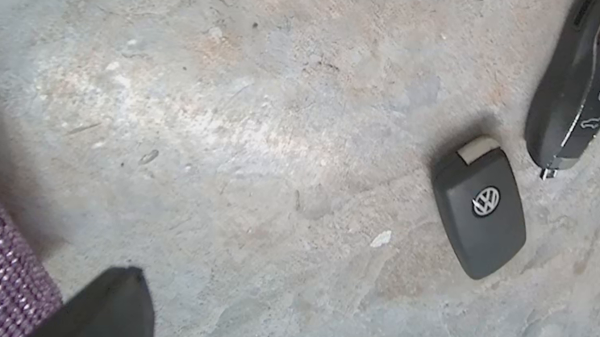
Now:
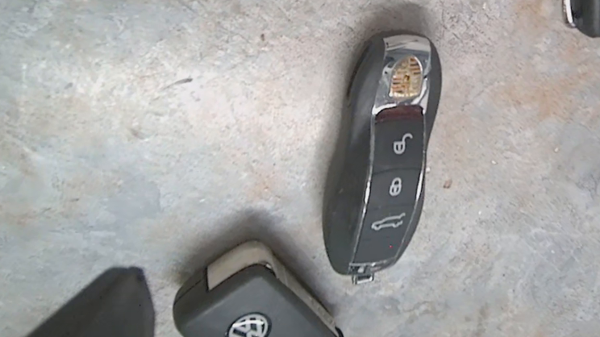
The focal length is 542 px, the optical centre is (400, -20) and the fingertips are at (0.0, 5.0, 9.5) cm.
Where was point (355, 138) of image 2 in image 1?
[580, 55]
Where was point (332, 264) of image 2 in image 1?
[535, 160]
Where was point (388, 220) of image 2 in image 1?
[591, 121]
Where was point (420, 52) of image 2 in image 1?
out of view
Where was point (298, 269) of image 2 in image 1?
[510, 163]
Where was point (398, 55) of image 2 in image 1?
out of view
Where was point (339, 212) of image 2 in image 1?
[559, 112]
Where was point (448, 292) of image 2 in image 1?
[580, 210]
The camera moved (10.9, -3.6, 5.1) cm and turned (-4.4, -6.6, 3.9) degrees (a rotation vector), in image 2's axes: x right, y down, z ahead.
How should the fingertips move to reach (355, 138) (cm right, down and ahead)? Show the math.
Same point in image 1: (580, 55)
Lens distortion: small
Without the rotation = (580, 55) rotated by (4.4, 6.6, -3.9) degrees = (654, 0)
Shift in x = 654 − 355 = 299 px
Pixels from centre = 654 − 400 = 254 px
Depth = (focal length × move right − pixels from centre × move ahead) / shift = (542 × 10.9 − 254 × 5.1) / 299 = (5907.8 − 1295.4) / 299 = 4612.4 / 299 = 15.4 cm
Right of the camera ≈ -1.3 cm
Down from the camera ≈ 4.2 cm
From the fingertips = (right, down, depth) − fingertips = (-1.3, 4.2, 15.4) − (0.0, 5.0, 9.5) = (-1.3, -0.8, 5.9) cm
If I closed now, would that point be between the fingertips? no
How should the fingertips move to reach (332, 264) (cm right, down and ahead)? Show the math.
Same point in image 1: (535, 160)
Lens distortion: small
Without the rotation = (535, 160) rotated by (4.4, 6.6, -3.9) degrees = (611, 109)
Shift in x = 611 − 332 = 279 px
Pixels from centre = 611 − 400 = 211 px
Depth = (focal length × move right − pixels from centre × move ahead) / shift = (542 × 10.9 − 211 × 5.1) / 279 = (5907.8 − 1076.1) / 279 = 4831.7 / 279 = 17.3 cm
Right of the camera ≈ -2.2 cm
Down from the camera ≈ 8.4 cm
From the fingertips = (right, down, depth) − fingertips = (-2.2, 8.4, 17.3) − (0.0, 5.0, 9.5) = (-2.2, 3.4, 7.8) cm
If I closed now, would that point be between the fingertips? no
